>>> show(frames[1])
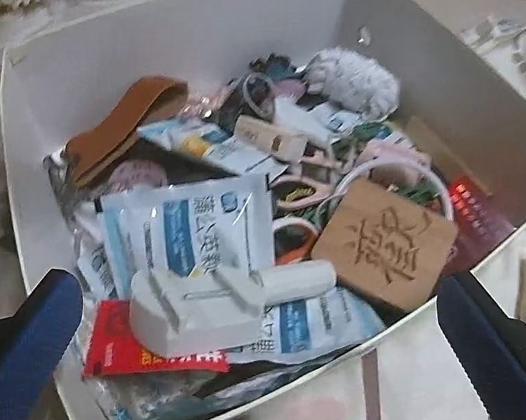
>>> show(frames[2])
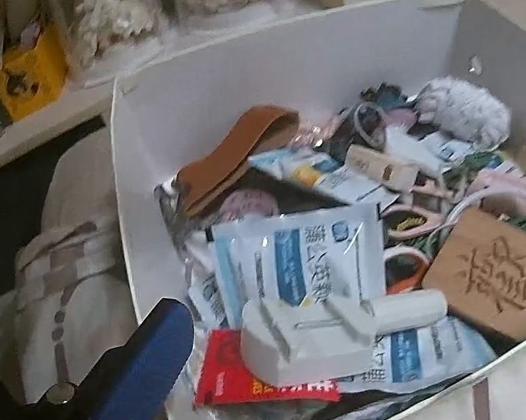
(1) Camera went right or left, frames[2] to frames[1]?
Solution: Right.
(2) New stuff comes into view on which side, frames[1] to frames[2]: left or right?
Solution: Left.
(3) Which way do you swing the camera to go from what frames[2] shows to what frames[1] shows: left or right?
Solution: Right.
